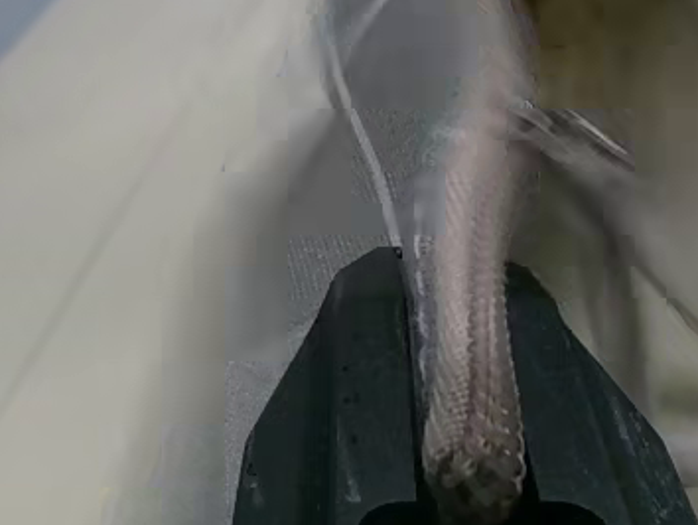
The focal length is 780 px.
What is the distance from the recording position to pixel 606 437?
0.06 meters

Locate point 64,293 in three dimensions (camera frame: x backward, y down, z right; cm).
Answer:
(-32.0, 1.2, -11.7)

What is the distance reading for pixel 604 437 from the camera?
6.4 centimetres

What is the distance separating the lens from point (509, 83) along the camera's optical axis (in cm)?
8.2

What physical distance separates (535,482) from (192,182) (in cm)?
27.4

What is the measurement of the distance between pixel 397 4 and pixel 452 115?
0.124ft

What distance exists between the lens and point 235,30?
0.41m

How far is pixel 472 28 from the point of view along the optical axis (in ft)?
0.29

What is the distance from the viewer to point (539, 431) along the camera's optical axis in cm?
6.3

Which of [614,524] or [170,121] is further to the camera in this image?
[170,121]

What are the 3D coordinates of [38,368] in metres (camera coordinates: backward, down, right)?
(-0.291, 0.039, -0.115)

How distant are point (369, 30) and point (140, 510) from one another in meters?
0.15

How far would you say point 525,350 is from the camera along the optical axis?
0.07 meters

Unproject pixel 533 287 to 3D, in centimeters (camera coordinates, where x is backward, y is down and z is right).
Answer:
(-7.4, 0.2, 1.7)

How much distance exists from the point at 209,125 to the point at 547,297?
0.958 feet

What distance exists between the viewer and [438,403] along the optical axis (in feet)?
0.21

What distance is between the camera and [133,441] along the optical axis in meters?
0.23

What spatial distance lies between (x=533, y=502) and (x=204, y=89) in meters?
0.35

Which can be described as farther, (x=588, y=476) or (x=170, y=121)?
(x=170, y=121)
